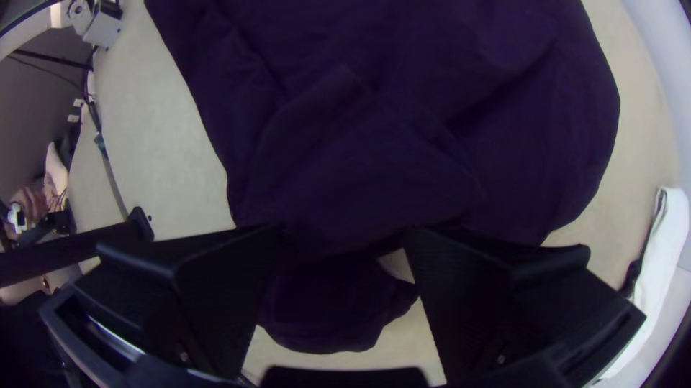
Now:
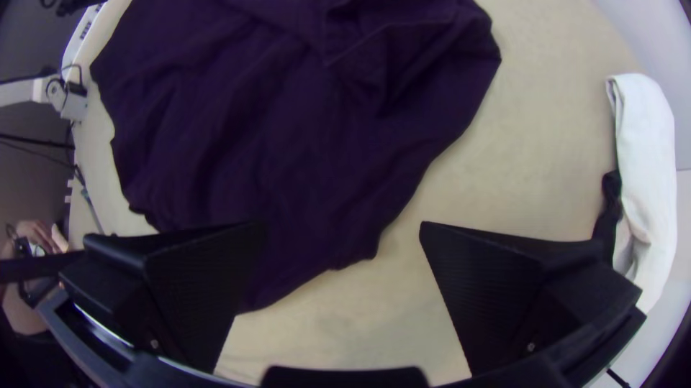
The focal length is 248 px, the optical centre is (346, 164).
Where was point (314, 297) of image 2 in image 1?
[417, 334]
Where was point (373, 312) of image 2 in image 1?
hidden
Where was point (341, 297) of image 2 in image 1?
hidden
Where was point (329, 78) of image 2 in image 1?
[519, 133]
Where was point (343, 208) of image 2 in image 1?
hidden
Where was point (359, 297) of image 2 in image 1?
hidden
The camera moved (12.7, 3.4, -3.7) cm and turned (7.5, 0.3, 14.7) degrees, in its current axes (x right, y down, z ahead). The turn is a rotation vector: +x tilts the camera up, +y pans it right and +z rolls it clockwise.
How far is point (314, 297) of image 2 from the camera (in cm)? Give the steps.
Match in image 1: (417, 334)
Lens distortion: too large to triangulate
Depth by eye ≈ 19.1 cm
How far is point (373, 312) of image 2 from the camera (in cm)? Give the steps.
Match in image 1: hidden, so can't triangulate
Depth by eye ≈ 18.4 cm
